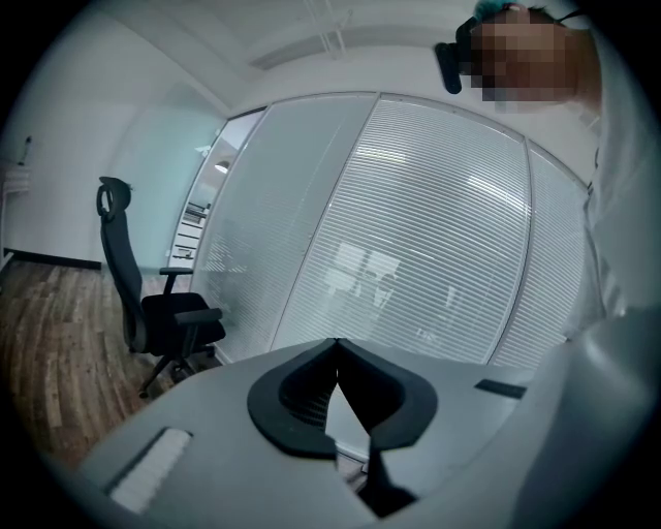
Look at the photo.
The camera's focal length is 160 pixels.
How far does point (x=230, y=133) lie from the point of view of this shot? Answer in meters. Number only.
1.60
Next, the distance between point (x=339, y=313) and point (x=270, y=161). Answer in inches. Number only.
47
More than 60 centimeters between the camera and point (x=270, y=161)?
Yes
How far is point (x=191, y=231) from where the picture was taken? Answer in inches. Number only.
78
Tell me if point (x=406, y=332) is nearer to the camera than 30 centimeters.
No
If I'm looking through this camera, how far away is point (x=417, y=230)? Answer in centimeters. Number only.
67
